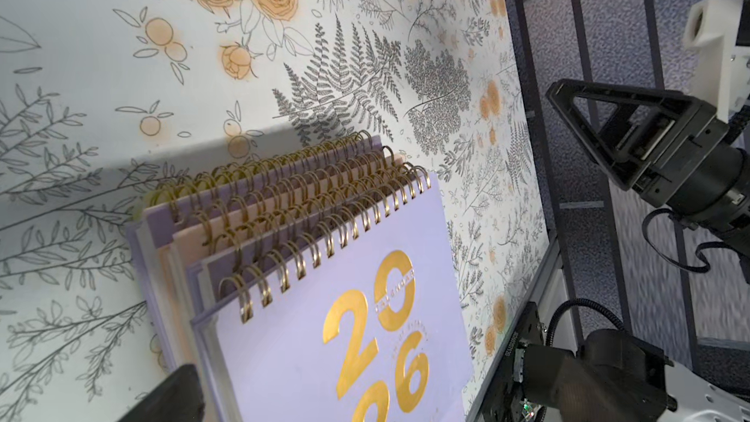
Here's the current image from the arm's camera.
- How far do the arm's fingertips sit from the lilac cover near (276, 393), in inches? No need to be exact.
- approximately 2 inches
